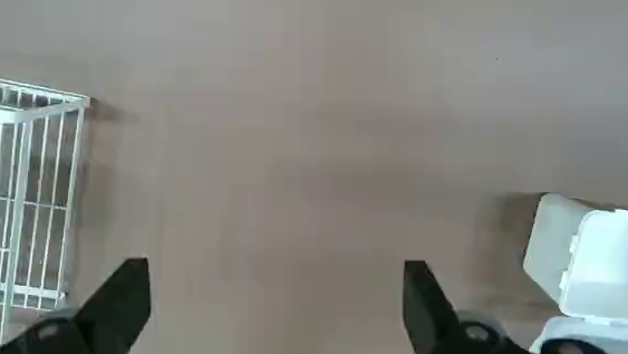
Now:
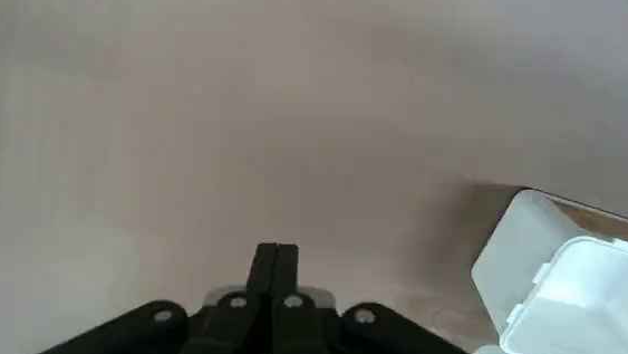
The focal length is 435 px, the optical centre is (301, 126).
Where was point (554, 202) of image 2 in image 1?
[571, 199]
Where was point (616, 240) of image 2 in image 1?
[616, 210]
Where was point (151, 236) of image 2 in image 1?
[277, 281]
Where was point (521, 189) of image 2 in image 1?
[542, 194]
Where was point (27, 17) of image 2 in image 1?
[186, 131]
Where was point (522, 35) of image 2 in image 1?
[514, 87]
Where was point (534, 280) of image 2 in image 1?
[570, 250]
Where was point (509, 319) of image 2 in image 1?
[561, 285]
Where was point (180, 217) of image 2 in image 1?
[298, 261]
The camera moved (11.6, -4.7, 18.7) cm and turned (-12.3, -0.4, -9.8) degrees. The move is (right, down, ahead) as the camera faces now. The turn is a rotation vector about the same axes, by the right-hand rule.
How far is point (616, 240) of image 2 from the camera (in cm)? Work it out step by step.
Match in image 1: (616, 210)
Lens distortion: small
Corrected for the turn = (616, 210) rotated by (12.3, 0.4, 9.8) degrees = (600, 167)
Disparity in y = 167 - 240 = -73 px
Pixels from centre = 167 - 126 = 41 px
Depth = (focal length · move down - pixels from centre · move ahead) / disparity = (435 · (-4.7) - 41 · 18.7) / (-73) = (-2044.5 - 766.7) / (-73) = -2811.2 / (-73) = 38.5 cm
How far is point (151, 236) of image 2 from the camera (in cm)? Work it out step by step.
Match in image 1: (277, 281)
Lens distortion: small
Corrected for the turn = (277, 281) rotated by (12.3, 0.4, 9.8) degrees = (264, 177)
Disparity in x = 264 - 151 = 113 px
Pixels from centre = 264 - 301 = -37 px
Depth = (focal length · move right - pixels from centre · move ahead) / disparity = (435 · 11.6 - (-37) · 18.7) / 113 = (5046 - (-691.9)) / 113 = 5737.9 / 113 = 50.8 cm
